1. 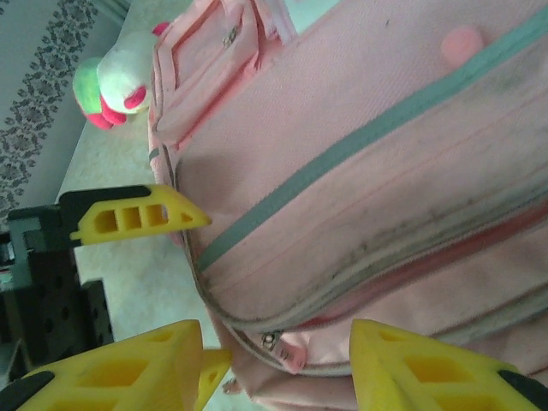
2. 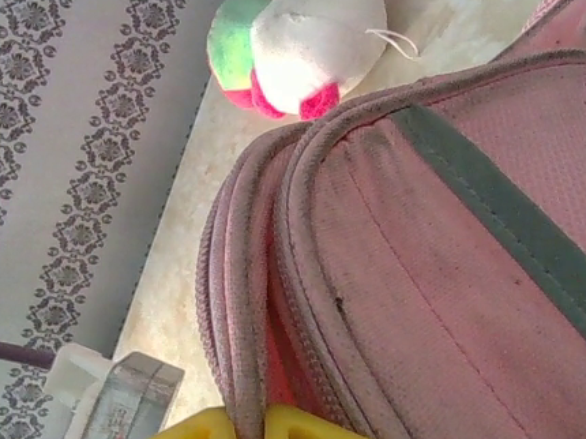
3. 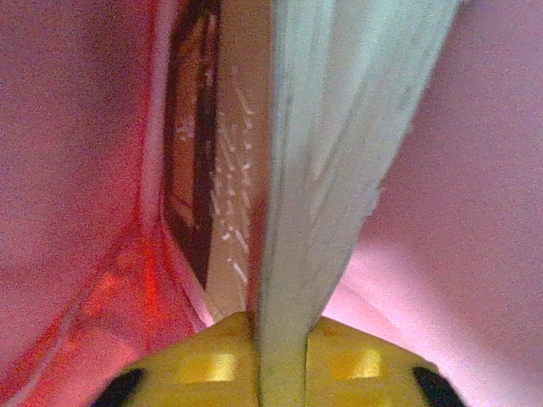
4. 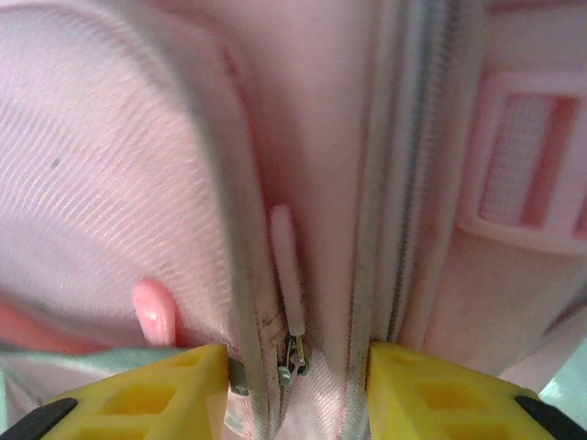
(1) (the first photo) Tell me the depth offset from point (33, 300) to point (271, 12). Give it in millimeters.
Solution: Point (271, 12) is 73 millimeters farther back.
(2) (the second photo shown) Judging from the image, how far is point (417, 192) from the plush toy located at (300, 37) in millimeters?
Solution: Close to 285 millimeters.
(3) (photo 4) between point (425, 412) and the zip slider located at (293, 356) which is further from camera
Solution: Looks like the zip slider located at (293, 356).
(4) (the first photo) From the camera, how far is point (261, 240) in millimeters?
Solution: 179 millimeters, roughly.
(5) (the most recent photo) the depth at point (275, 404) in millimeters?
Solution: It's 98 millimeters away.
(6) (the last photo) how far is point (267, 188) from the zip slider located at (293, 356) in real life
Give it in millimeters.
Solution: That's roughly 45 millimeters.
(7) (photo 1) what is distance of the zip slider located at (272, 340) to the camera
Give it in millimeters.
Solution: Approximately 178 millimeters.
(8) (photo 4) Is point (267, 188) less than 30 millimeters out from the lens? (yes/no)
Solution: no
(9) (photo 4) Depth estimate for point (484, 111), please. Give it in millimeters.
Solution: Point (484, 111) sits about 71 millimeters away.
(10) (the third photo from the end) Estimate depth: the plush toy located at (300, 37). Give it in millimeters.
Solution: 406 millimeters, roughly.
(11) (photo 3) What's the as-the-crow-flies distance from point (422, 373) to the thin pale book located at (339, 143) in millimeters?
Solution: Somewhere around 50 millimeters.
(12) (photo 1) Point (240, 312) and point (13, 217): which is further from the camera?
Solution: Point (240, 312) is more distant.
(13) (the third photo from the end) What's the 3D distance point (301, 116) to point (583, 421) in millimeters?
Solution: Around 321 millimeters.
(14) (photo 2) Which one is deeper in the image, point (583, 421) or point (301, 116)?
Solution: Point (301, 116) is the farther one.
